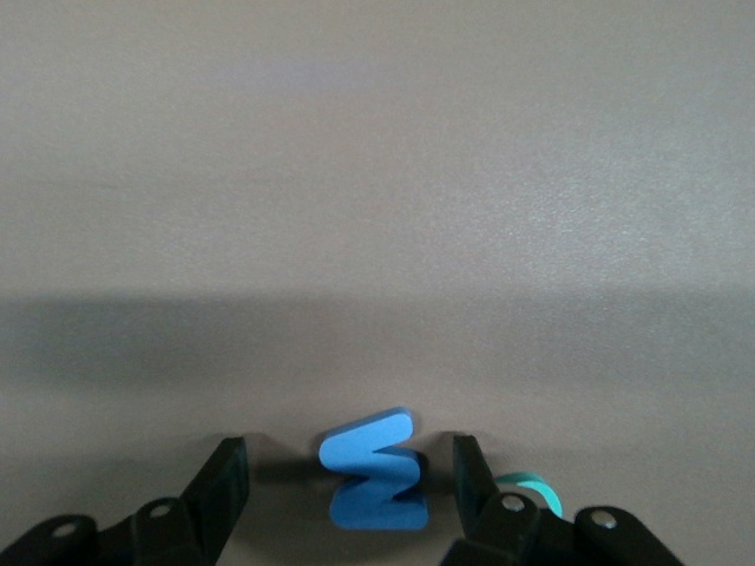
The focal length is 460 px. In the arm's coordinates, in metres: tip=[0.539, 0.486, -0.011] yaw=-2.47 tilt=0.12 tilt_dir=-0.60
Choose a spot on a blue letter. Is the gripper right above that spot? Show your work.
Blue letter: pixel (375, 484)
Spot straight below the gripper: (350, 450)
Error right in the image ≈ 0.010 m
Error up in the image ≈ -0.005 m
Image right, in the arm's axes = (cos(yaw), sin(yaw)) = (cos(-2.47), sin(-2.47)) = (-0.783, -0.622)
Image up, in the arm's axes = (-sin(yaw), cos(yaw)) = (0.622, -0.783)
Move = error right · image right + error up · image up = 0.010 · (-0.783, -0.622) + (-0.005) · (0.622, -0.783) = (-0.011, -0.002) m
Goal = tip + move = (0.539, 0.486) + (-0.011, -0.002) = (0.528, 0.484) m
Distance to move = √((-0.011)² + (-0.002)²) = 0.011 m
Lined up (within 0.02 m)? 0.011 < 0.02, so yes
